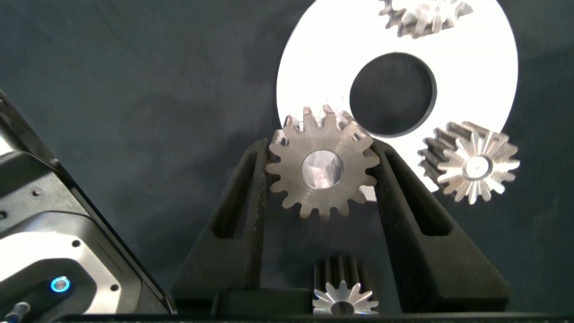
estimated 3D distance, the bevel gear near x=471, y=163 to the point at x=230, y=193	5.1 in.
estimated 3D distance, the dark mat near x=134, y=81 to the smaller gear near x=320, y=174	5.6 in.
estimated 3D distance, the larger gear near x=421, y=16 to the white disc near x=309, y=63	2.4 in.
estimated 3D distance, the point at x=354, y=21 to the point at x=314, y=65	1.2 in.
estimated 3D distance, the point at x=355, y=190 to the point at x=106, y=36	6.9 in.
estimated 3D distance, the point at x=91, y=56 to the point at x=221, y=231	6.7 in.
